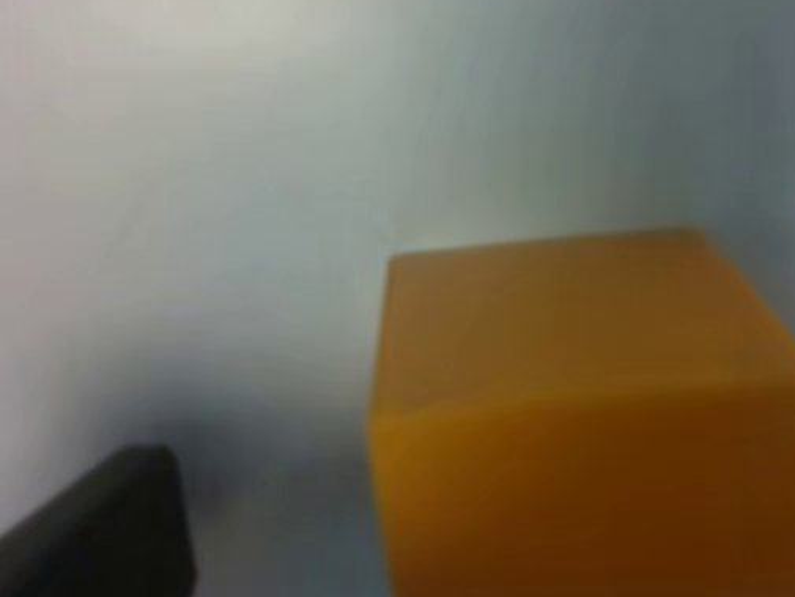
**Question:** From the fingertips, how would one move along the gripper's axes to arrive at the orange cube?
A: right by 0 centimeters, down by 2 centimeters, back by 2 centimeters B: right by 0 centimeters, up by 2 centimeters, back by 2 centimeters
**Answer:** B

